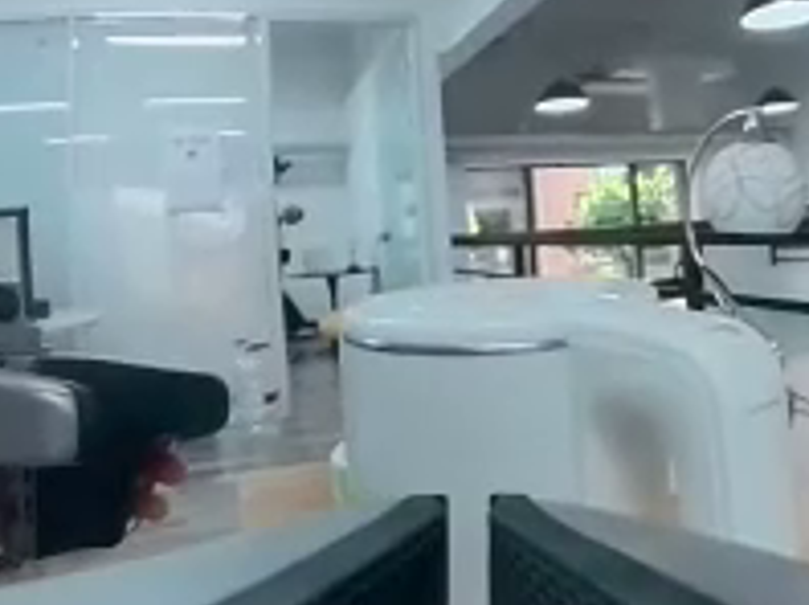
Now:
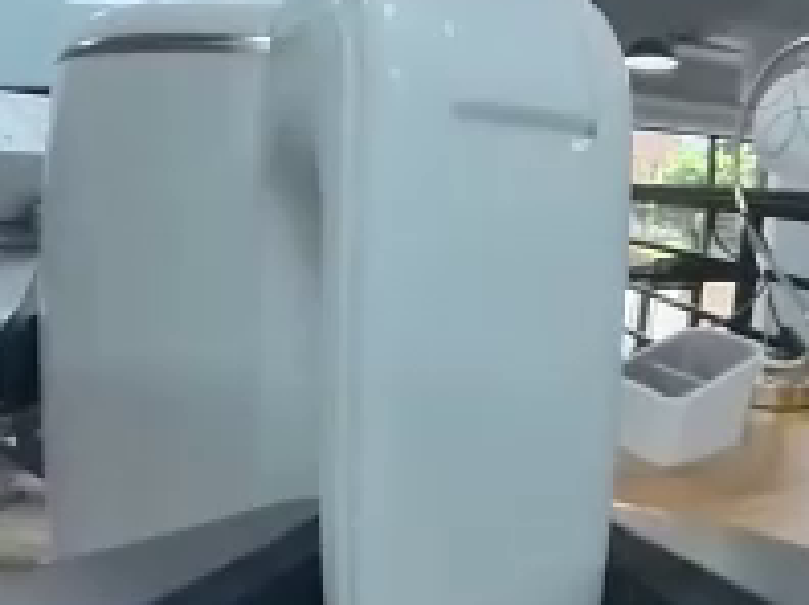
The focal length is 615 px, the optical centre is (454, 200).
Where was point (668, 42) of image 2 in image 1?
[576, 83]
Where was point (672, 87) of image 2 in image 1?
[586, 125]
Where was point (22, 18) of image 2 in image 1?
out of view
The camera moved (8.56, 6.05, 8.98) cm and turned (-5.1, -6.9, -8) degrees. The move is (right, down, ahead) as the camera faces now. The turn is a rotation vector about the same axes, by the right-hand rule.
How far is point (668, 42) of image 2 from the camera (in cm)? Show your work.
Same point in image 1: (576, 83)
Lens distortion: too large to triangulate
Depth by eye ≈ 560.8 cm
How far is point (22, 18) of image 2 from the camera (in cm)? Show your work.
Same point in image 1: out of view, so can't triangulate
Depth by eye ≈ 302.6 cm
